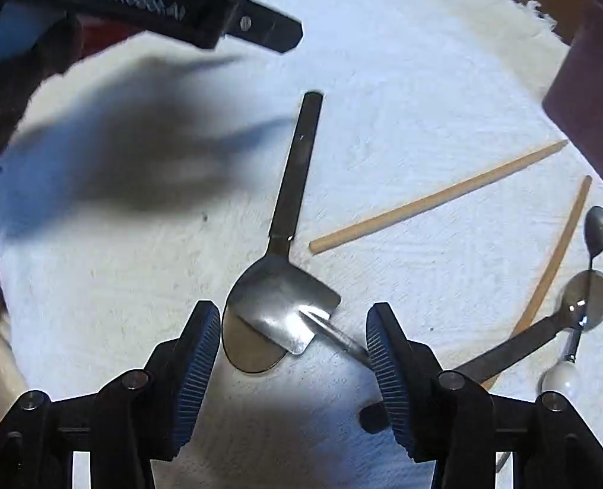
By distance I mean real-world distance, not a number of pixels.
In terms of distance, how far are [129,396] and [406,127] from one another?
0.665 feet

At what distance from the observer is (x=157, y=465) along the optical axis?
12.7cm

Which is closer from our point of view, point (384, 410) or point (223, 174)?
point (384, 410)

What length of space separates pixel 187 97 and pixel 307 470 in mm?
220

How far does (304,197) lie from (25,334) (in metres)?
0.166

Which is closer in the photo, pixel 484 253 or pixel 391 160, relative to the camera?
pixel 484 253

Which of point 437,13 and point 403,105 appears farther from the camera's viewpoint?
point 437,13

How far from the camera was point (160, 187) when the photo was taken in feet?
0.607

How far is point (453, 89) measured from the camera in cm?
22.9

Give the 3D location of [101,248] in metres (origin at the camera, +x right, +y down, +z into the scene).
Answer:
(-0.102, 0.004, 0.168)

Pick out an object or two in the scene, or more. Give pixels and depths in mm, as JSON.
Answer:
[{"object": "small metal shovel-shaped scoop", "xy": [296, 310], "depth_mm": 152}, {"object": "big spoon", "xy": [284, 227], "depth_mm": 177}, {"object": "dark-handled spoon", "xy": [581, 292], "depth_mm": 161}]

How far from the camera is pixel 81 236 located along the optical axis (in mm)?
170

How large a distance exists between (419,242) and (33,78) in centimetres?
19.3

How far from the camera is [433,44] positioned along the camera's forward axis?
0.831ft

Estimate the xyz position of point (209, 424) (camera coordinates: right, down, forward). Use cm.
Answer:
(-3.7, 7.6, 13.7)

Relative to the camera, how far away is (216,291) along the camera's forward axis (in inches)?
6.37

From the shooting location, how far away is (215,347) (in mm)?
114

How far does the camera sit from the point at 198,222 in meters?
0.177
